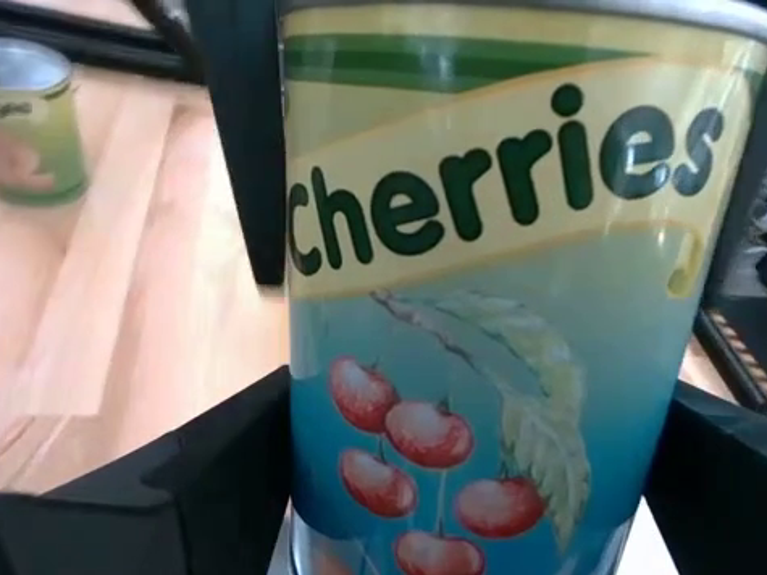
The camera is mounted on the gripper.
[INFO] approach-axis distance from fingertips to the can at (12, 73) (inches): 11.1
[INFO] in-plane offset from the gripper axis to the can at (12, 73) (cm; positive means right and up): [-28.3, 7.2]
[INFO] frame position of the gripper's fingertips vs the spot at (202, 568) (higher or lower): higher
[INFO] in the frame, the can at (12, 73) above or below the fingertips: above
